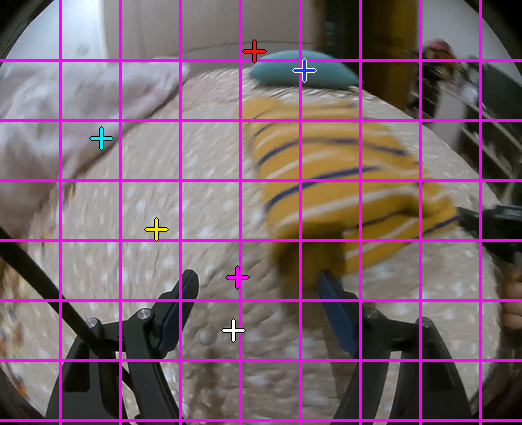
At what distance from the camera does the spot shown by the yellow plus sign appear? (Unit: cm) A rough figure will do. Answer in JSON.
{"answer_cm": 18}

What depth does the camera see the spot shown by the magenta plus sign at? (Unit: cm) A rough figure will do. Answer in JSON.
{"answer_cm": 15}

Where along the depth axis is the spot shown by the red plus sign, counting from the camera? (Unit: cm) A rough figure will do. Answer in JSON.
{"answer_cm": 143}

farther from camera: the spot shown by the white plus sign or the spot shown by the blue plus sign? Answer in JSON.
{"answer": "spot shown by the blue plus sign"}

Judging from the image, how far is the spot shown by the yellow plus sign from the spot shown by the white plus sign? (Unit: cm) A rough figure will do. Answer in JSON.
{"answer_cm": 12}

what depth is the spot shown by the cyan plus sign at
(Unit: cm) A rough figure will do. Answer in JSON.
{"answer_cm": 33}

